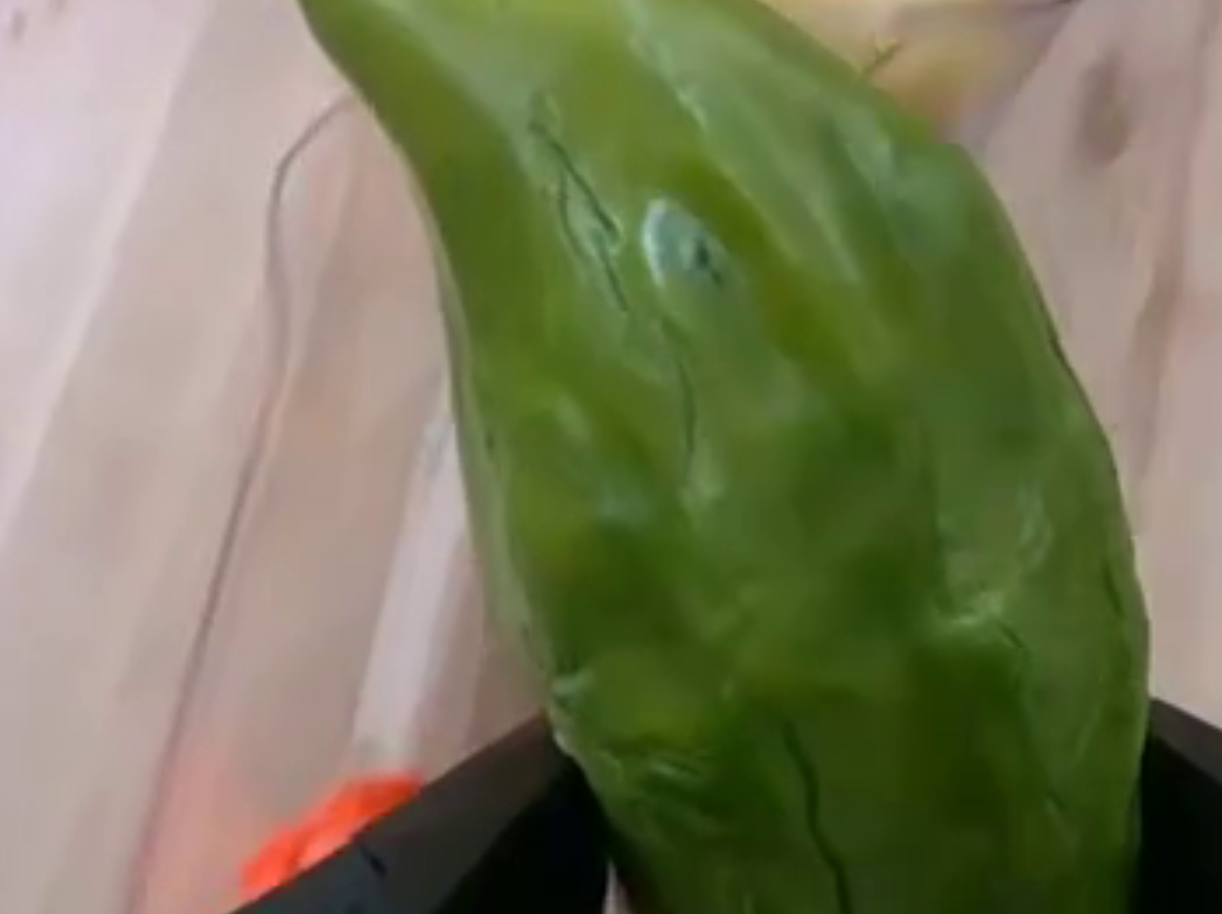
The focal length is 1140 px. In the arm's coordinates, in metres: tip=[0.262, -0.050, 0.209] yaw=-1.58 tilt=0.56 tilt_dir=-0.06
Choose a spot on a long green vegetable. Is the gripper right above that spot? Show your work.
Long green vegetable: pixel (800, 586)
Going straight down, the gripper lands at: (875, 759)
Error right in the picture: about -0.009 m
Error up in the picture: about 0.010 m
Picture right, in the arm's axes = (cos(yaw), sin(yaw)) = (cos(-1.58), sin(-1.58)) = (-0.009, -1.000)
Picture up, in the arm's axes = (-sin(yaw), cos(yaw)) = (1.000, -0.009)
Move = error right * picture right + error up * picture up = -0.009 * (-0.009, -1.000) + 0.010 * (1.000, -0.009) = (0.010, 0.009) m
Goal = tip + move = (0.262, -0.050) + (0.010, 0.009) = (0.272, -0.041) m
Distance to move = sqrt(0.010^2 + 0.009^2) = 0.013 m
Lined up (within 0.02 m)? 0.013 < 0.02, so yes
